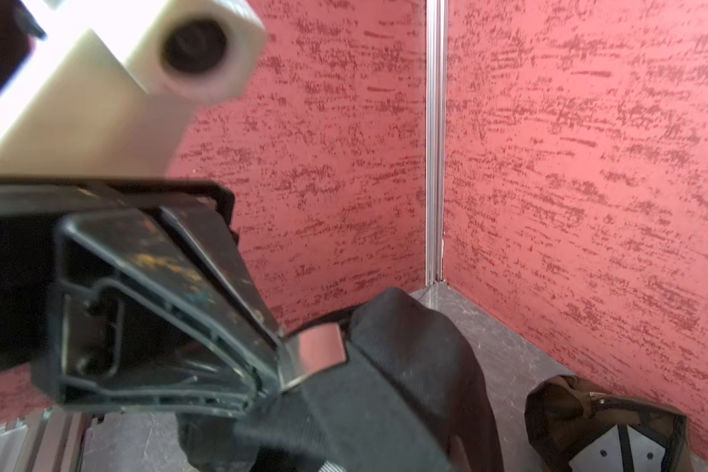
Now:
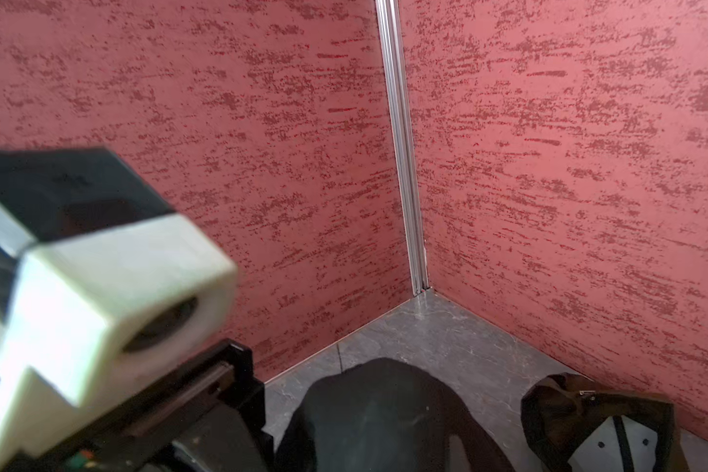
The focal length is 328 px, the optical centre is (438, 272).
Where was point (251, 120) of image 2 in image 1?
[293, 87]
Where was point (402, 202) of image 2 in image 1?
[426, 191]
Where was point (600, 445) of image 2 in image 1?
[603, 453]
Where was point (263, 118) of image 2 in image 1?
[304, 86]
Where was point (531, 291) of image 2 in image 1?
[546, 294]
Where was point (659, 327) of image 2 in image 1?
[676, 342]
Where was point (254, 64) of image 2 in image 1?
[304, 32]
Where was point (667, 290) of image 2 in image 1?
[690, 305]
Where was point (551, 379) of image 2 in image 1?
[561, 378]
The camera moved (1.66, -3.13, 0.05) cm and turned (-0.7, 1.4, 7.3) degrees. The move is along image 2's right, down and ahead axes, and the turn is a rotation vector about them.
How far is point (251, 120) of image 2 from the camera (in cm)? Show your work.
In image 1: (293, 87)
Lens distortion: small, but non-square pixels can throw off triangulation
Estimated depth ≈ 56.4 cm
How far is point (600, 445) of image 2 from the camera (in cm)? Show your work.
In image 1: (603, 453)
Lens distortion: small, but non-square pixels can throw off triangulation
Estimated depth ≈ 49.9 cm
